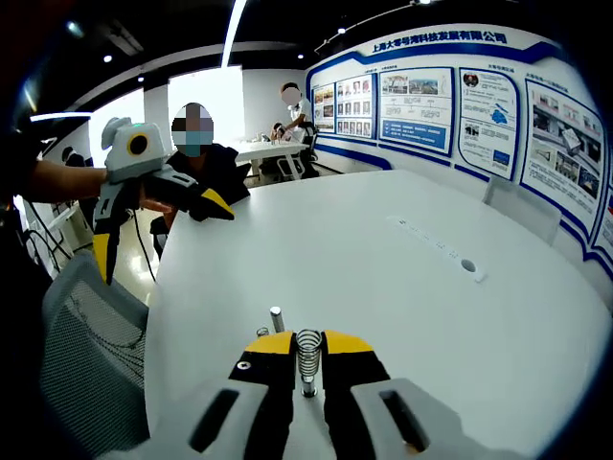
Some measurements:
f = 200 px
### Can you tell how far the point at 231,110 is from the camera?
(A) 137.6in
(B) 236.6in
(A)

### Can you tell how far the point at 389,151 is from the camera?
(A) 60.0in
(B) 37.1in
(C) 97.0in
(C)

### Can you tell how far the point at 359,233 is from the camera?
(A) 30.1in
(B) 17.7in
(B)

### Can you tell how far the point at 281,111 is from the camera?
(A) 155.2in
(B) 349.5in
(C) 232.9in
(A)

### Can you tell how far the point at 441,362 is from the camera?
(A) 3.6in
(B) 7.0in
(B)

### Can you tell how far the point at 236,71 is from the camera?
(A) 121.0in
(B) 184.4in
(A)

